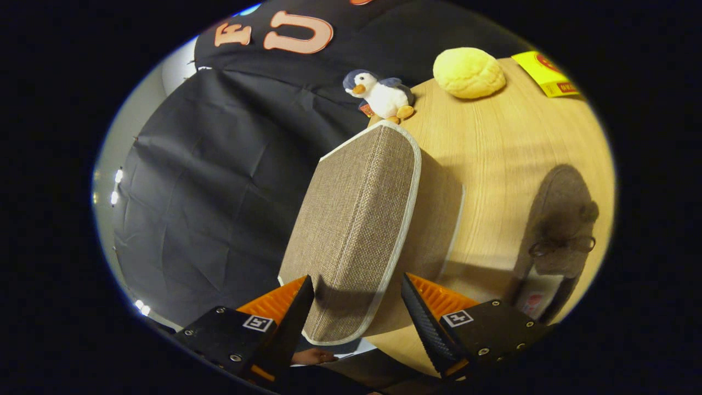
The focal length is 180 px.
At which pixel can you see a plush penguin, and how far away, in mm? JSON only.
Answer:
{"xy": [381, 96], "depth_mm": 403}

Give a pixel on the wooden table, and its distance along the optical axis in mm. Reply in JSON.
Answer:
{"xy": [493, 148], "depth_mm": 220}

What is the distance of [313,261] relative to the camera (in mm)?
173

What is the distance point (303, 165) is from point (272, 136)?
0.779ft

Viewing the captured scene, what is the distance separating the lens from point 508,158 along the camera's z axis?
0.638ft

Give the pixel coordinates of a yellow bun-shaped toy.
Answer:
(468, 72)

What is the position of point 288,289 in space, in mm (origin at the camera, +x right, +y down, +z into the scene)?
(-52, 73, 115)

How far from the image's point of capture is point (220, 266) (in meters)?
0.603

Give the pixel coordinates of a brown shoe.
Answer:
(559, 219)

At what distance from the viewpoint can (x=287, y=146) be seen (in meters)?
0.796

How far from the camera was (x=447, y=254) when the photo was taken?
229 millimetres

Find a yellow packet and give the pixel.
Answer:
(546,72)

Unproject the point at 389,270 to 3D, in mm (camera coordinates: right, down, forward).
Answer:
(28, 67, 148)

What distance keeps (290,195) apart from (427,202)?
71.5 cm

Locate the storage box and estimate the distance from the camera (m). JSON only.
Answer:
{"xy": [356, 219], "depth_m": 0.139}

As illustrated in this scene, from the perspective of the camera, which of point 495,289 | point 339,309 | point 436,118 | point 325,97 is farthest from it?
point 325,97

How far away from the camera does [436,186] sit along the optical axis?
0.672 feet

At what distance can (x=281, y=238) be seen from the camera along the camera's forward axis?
29.58 inches

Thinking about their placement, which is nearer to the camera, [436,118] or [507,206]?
[507,206]

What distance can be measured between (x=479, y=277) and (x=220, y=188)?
0.927 metres

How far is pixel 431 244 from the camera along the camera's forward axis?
200 mm

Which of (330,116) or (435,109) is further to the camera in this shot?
(330,116)

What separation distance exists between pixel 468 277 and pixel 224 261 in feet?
2.896
